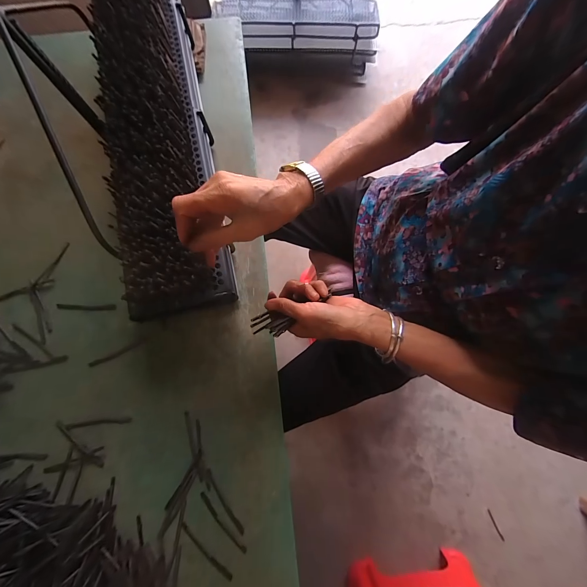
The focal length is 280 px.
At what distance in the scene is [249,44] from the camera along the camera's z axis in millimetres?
1098

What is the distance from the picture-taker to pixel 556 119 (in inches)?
8.01

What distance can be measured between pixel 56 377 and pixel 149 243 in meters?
0.286

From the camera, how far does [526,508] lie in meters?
0.950

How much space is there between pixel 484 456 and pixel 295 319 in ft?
3.480

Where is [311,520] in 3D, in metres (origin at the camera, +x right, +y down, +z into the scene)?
(0.055, 0.708, 0.880)

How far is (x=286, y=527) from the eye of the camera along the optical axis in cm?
40.6

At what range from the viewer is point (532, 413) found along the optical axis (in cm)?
29.1

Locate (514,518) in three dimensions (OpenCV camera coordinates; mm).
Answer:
(746, 759, 951)

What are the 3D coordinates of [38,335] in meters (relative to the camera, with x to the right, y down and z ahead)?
(-0.416, 0.069, 0.460)

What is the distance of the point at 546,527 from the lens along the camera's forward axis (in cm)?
93.9

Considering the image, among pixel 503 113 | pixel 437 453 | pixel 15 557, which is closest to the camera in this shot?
pixel 503 113

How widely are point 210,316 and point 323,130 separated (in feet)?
3.983

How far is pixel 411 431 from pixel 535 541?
50.7cm

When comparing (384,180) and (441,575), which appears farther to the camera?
(441,575)

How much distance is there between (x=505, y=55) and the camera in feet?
0.762

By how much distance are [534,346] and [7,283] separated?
74.6 centimetres

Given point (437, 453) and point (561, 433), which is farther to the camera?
point (437, 453)

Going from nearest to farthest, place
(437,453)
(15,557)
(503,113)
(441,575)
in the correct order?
(503,113) < (15,557) < (441,575) < (437,453)

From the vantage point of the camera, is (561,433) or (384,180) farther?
(384,180)

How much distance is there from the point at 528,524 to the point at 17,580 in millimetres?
1347

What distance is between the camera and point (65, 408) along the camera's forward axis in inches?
17.20

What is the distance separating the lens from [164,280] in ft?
1.185
